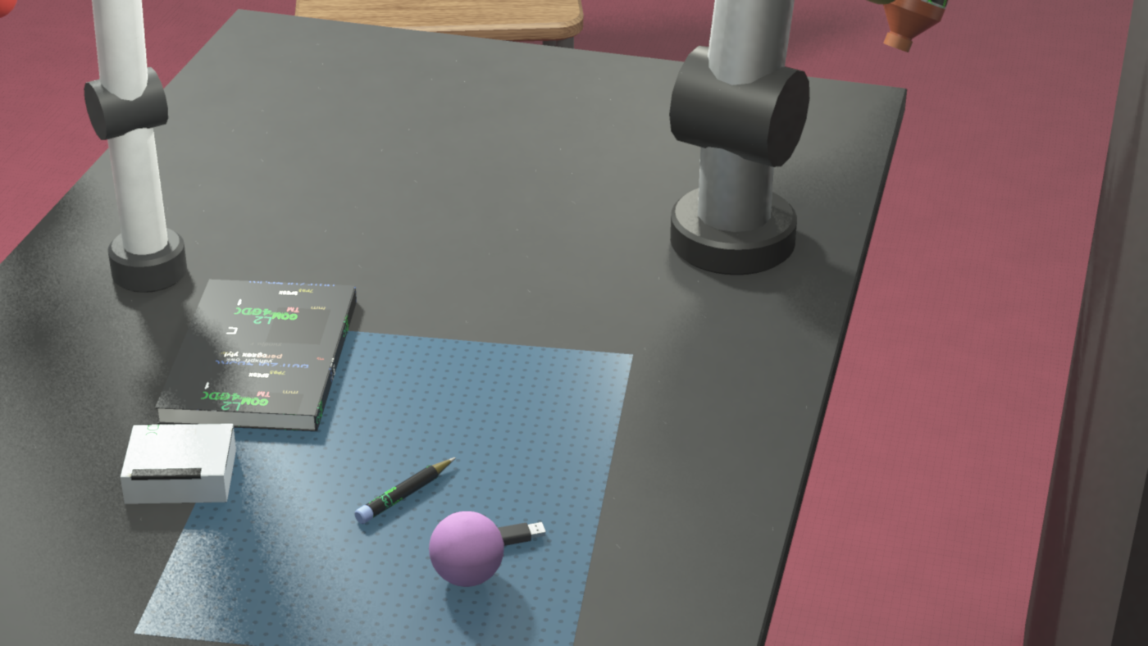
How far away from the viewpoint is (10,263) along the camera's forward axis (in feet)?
6.218

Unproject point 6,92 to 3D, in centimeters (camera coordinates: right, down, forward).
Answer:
(-108.6, -44.1, 380.5)

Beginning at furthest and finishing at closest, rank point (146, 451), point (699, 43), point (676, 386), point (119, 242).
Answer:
point (699, 43) → point (119, 242) → point (676, 386) → point (146, 451)

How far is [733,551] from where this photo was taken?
5.089 ft

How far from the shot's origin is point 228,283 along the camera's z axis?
1.835 metres

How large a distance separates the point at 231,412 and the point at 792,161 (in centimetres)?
68.9

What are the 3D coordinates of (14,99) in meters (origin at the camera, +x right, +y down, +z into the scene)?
(-1.063, -0.424, 3.781)

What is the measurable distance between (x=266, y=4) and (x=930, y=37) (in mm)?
1364

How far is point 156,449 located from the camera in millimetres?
1609

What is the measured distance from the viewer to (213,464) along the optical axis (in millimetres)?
1593

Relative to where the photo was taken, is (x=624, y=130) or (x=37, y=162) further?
(x=37, y=162)

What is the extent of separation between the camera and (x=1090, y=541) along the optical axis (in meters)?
1.451

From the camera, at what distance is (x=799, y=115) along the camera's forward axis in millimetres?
1846

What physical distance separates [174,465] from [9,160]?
215.2 centimetres

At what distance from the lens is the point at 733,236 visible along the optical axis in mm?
1872

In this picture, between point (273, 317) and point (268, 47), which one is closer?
point (273, 317)

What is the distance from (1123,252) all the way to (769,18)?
39.4 centimetres
